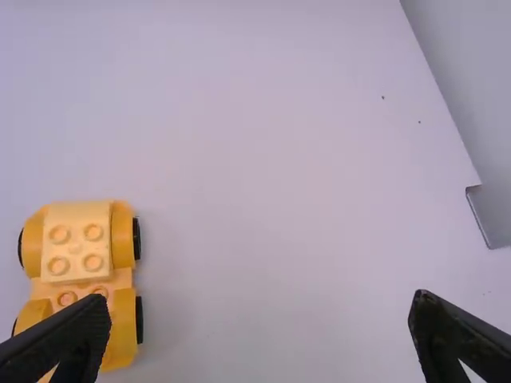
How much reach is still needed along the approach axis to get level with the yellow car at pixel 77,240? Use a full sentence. The yellow car at pixel 77,240 lies ahead of the gripper tips, along the gripper axis, by 6.7 cm.
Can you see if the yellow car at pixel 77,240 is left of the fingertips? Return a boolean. True
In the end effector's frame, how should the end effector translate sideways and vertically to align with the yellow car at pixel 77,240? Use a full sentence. To line the gripper up with the yellow car at pixel 77,240 in its own frame, it should move 9.6 cm to the left and 2.1 cm down.
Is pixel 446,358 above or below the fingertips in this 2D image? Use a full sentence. In the 2D image, pixel 446,358 is below the fingertips.
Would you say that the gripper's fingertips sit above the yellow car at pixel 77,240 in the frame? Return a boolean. False.
